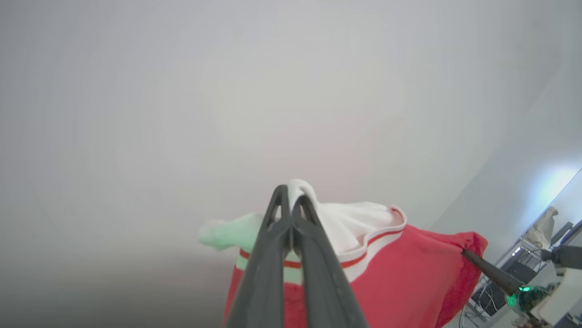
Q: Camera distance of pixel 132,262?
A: 0.333 m
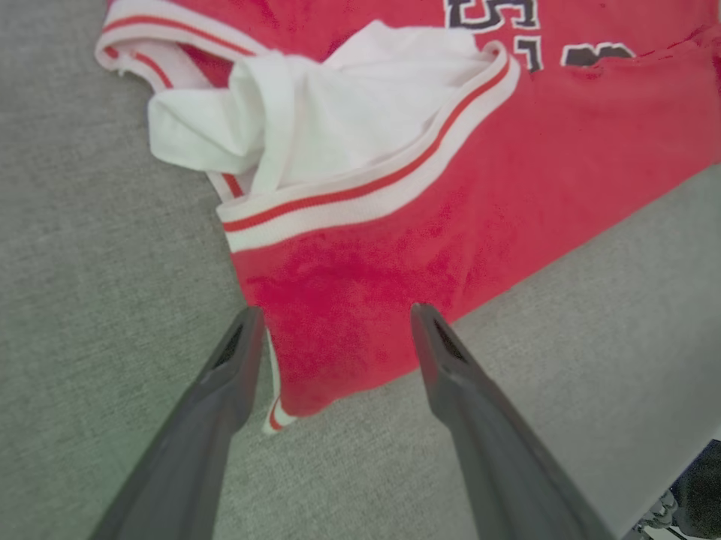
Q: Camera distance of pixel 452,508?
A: 0.177 m
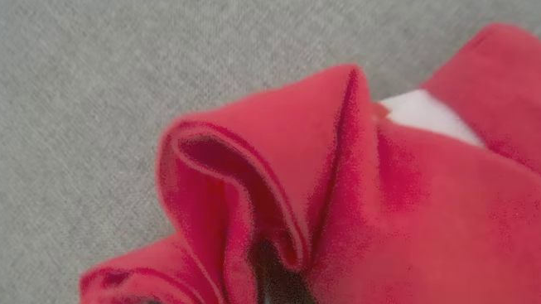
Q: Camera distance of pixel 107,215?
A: 0.126 m
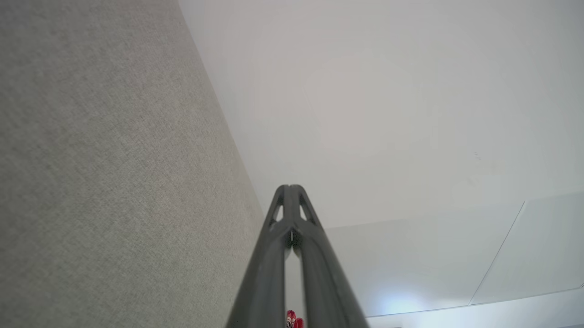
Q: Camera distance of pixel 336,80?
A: 0.551 m
